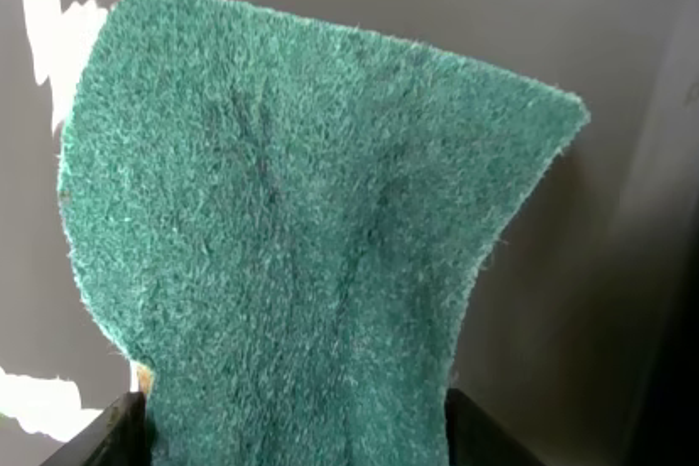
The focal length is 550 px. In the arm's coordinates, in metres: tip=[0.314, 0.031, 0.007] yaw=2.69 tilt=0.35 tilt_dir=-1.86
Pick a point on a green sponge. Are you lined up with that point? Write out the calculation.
Green sponge: pixel (308, 157)
Going straight down, the gripper lands at: (290, 419)
Gap right in the image ≈ 0.003 m
Gap up in the image ≈ 0.045 m
Image right, in the arm's axes = (cos(yaw), sin(yaw)) = (cos(2.69), sin(2.69)) = (-0.900, 0.436)
Image up, in the arm's axes = (-sin(yaw), cos(yaw)) = (-0.436, -0.900)
Move = gap right · image right + gap up · image up = 0.003 · (-0.900, 0.436) + 0.045 · (-0.436, -0.900) = (-0.022, -0.039) m
Goal = tip + move = (0.314, 0.031) + (-0.022, -0.039) = (0.292, -0.008) m
Length of the move = √((-0.022)² + (-0.039)²) = 0.045 m
Lined up (within 0.02 m)? 0.045 ≥ 0.02, so no
